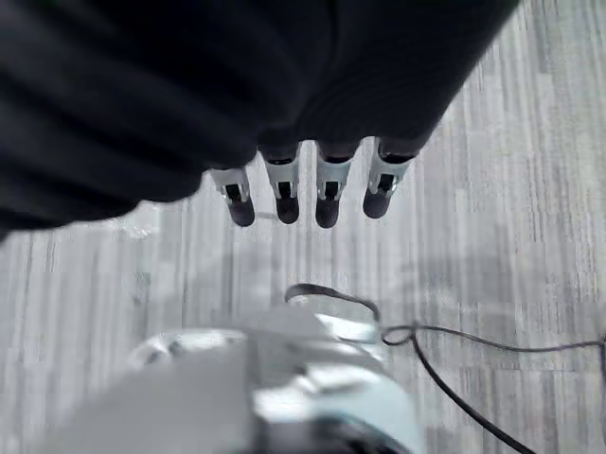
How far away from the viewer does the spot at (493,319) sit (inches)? 22.6 in.
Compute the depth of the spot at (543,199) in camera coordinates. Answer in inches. 23.5 in.
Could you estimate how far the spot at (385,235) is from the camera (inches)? 24.8 in.
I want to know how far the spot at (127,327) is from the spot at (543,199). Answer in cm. 94.0 cm.
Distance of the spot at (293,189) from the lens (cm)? 15.4 cm.
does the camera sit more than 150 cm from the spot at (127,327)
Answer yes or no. No.
